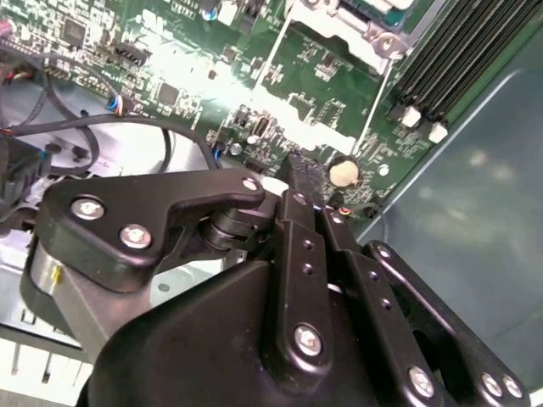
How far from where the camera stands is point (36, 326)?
204 millimetres

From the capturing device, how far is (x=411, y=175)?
0.747ft

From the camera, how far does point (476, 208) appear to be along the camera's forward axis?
169 mm

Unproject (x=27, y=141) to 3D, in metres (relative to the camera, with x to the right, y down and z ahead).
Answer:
(-0.169, -0.042, 0.232)

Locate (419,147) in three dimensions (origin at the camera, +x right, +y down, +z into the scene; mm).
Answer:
(98, -35, 220)

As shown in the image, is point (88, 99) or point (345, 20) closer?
point (345, 20)

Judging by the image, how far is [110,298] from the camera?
6.7 centimetres

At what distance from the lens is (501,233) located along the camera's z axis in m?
0.151

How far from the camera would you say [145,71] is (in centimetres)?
19.7

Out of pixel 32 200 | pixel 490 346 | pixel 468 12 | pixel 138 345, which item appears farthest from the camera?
pixel 32 200

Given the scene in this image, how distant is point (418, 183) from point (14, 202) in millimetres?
232

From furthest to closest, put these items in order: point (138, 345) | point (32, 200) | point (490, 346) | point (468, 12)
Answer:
1. point (32, 200)
2. point (468, 12)
3. point (490, 346)
4. point (138, 345)

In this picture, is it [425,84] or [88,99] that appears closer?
[425,84]

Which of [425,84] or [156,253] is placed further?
[425,84]

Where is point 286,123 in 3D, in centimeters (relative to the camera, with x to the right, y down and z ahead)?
(1.0, -5.0, 21.3)

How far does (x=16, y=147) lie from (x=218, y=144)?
0.108 m

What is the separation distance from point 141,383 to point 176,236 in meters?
0.052

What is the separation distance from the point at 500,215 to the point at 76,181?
0.561 feet

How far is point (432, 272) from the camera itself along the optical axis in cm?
17.8

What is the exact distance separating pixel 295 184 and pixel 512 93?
137mm

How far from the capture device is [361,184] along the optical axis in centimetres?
23.5

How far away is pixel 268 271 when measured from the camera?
8.6cm
